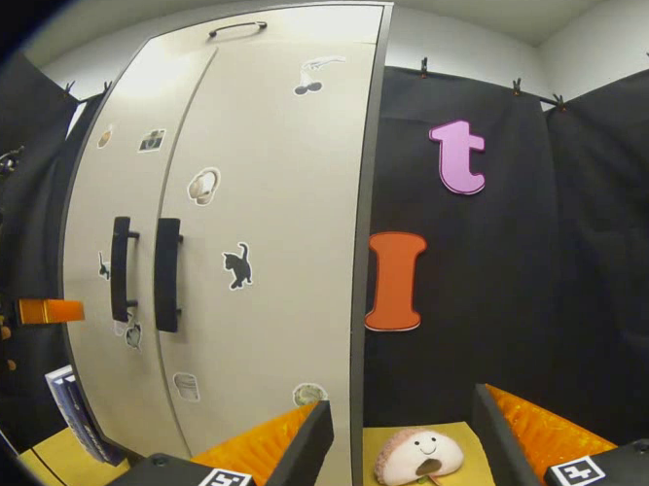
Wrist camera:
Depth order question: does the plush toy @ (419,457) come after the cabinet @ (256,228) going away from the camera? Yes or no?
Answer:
yes
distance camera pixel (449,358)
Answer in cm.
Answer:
80.3 centimetres or so.
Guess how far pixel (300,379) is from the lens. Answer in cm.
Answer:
Roughly 36.4 centimetres from the viewpoint.
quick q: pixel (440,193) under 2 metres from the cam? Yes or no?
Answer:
yes
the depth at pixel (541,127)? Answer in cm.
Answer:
It's roughly 87.4 centimetres from the lens.
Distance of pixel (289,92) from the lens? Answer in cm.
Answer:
Around 40.6 centimetres.
